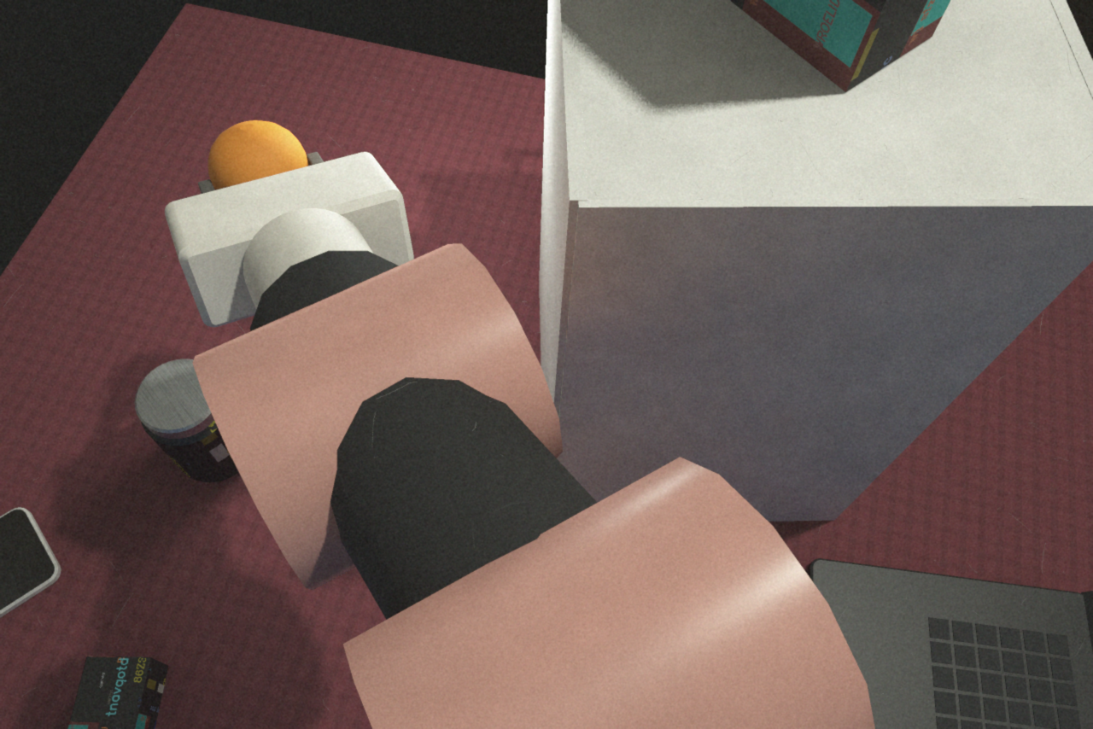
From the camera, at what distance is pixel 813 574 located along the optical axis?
728 millimetres

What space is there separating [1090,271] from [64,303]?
1.026m

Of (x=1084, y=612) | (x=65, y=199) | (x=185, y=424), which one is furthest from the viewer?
(x=65, y=199)

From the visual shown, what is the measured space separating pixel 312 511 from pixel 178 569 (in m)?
0.478

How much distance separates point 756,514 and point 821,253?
0.201 m

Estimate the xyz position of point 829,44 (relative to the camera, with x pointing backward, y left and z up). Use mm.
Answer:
(-401, -130, 146)

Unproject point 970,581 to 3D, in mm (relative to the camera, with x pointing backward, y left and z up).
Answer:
(-729, -353, -181)

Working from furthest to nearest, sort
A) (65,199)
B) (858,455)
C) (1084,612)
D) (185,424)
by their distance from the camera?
1. (65,199)
2. (1084,612)
3. (185,424)
4. (858,455)

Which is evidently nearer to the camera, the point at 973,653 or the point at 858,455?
the point at 858,455

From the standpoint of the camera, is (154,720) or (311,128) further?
(311,128)

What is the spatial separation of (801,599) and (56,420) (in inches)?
29.73

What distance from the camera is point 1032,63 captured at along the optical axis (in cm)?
42.2

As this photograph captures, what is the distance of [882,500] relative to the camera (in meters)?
0.774

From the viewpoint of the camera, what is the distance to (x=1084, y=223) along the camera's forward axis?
393 millimetres

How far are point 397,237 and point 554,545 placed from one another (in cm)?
27.6

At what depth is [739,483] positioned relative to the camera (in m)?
0.677

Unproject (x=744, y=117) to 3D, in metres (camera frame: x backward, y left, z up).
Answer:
(-0.401, -0.090, 0.113)

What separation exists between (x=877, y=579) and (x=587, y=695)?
0.582 m

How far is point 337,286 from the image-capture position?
0.379 meters

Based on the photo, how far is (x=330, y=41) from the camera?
3.365 ft

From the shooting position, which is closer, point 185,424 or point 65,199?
point 185,424

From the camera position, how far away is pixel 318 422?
319 millimetres

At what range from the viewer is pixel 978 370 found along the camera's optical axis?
518mm
